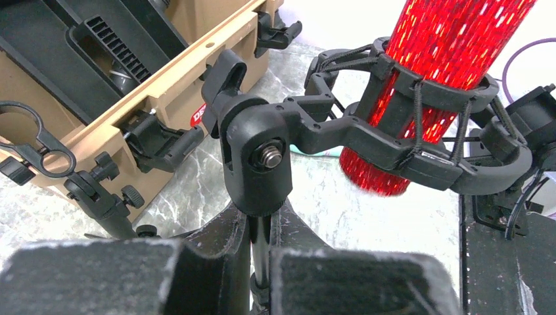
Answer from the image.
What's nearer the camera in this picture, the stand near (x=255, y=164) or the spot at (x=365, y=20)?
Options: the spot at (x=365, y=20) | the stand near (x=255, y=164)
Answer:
the stand near (x=255, y=164)
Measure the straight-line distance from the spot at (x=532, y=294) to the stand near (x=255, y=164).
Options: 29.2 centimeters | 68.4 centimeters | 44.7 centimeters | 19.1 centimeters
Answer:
44.7 centimeters
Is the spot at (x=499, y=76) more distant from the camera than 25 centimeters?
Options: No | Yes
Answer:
Yes
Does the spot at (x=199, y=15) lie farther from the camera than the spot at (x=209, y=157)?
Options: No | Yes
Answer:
Yes
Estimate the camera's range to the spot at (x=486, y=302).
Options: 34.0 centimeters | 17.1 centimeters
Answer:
34.0 centimeters
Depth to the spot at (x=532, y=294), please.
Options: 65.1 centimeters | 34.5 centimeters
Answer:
34.5 centimeters
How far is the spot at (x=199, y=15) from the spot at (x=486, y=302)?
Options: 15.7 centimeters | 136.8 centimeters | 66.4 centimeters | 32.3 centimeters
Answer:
66.4 centimeters
